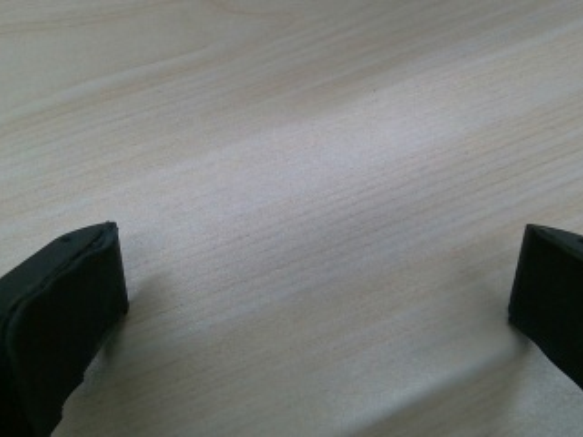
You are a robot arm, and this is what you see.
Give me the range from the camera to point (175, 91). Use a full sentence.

Point (175, 91) lies at roughly 5.0 in from the camera.

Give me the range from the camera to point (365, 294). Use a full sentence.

Point (365, 294) lies at roughly 4.0 in from the camera.

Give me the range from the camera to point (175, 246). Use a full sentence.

Point (175, 246) lies at roughly 4.1 in from the camera.

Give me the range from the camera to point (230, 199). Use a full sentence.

Point (230, 199) lies at roughly 4.4 in from the camera.

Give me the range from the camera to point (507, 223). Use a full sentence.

Point (507, 223) lies at roughly 4.3 in from the camera.

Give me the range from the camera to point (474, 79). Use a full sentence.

Point (474, 79) lies at roughly 5.2 in from the camera.

